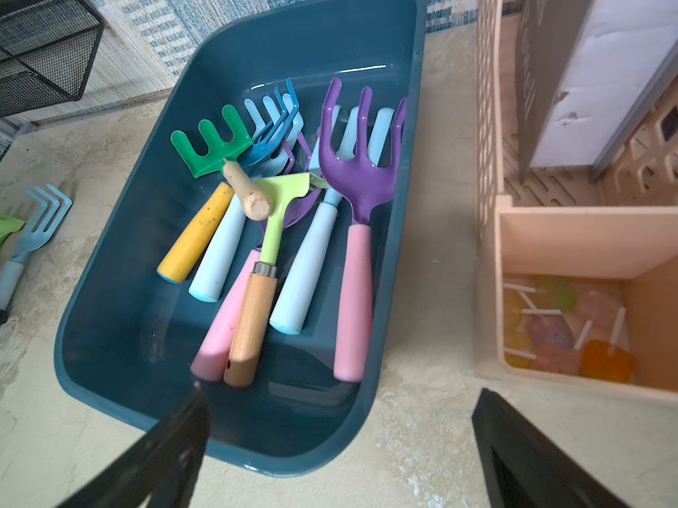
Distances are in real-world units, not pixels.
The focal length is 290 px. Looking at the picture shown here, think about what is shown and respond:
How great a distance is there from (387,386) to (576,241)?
14.0 cm

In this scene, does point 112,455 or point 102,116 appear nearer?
point 112,455

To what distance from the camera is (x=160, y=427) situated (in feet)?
0.257

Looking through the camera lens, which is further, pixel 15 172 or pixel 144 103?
pixel 15 172

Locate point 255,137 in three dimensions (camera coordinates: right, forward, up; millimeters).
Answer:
(-97, 331, 126)

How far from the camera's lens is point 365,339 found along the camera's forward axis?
195 millimetres

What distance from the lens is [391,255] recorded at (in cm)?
15.8

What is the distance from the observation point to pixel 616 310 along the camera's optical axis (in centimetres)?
16.4

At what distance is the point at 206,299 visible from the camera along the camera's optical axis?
0.258 meters

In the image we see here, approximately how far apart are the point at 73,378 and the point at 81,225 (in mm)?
276

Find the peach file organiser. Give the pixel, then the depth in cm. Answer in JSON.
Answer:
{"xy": [558, 237], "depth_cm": 13.5}

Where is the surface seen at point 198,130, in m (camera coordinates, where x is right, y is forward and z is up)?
(-0.153, 0.313, 0.126)

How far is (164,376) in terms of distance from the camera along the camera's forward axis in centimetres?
23.5

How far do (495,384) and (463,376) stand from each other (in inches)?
0.76

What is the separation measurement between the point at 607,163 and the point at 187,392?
0.331 meters

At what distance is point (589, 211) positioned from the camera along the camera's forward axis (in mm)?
114

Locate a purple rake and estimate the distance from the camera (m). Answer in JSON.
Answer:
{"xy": [360, 170], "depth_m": 0.239}

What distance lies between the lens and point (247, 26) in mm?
302

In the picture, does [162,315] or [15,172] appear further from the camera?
[15,172]
